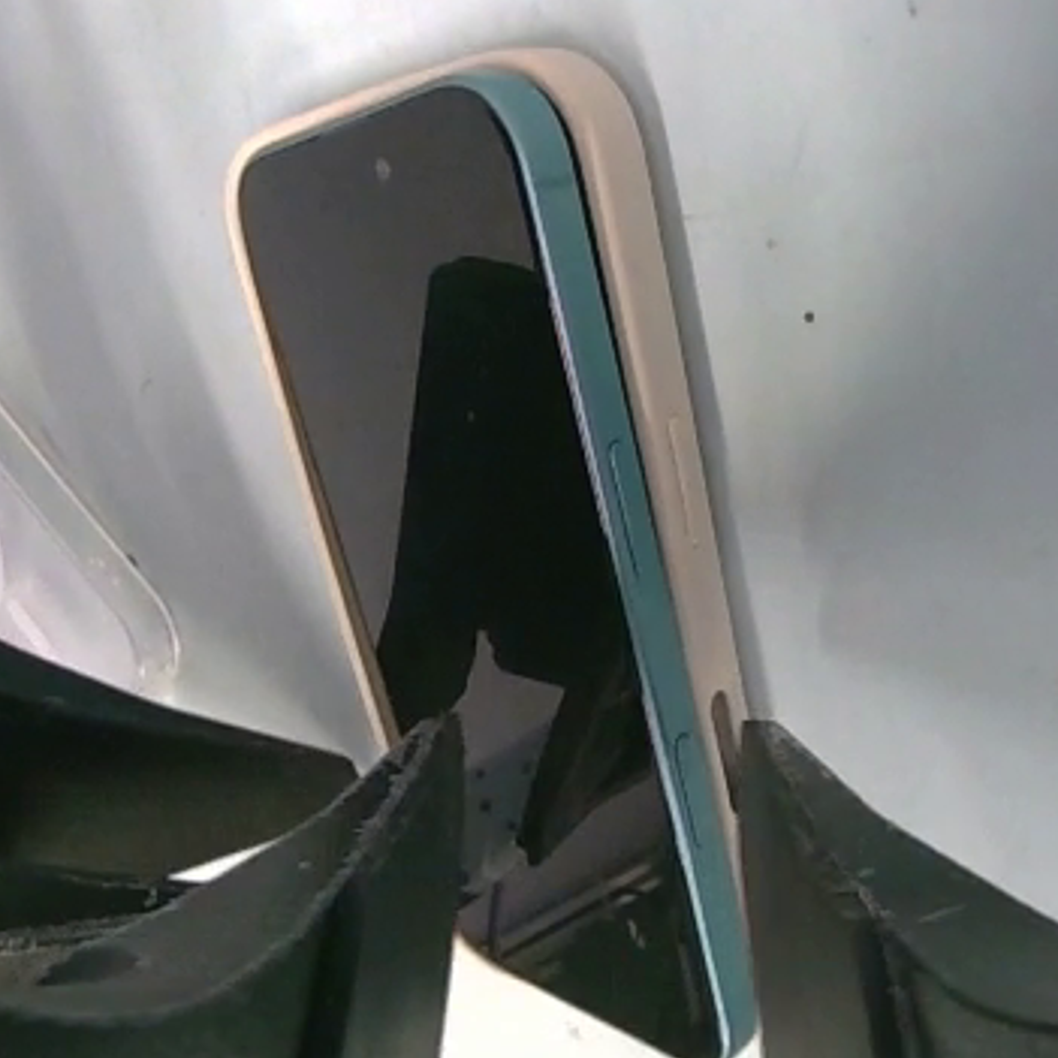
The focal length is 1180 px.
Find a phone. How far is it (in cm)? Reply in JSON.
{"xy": [447, 230], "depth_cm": 15.2}
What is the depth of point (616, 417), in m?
0.148
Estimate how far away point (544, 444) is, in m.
0.154
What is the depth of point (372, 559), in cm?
19.0
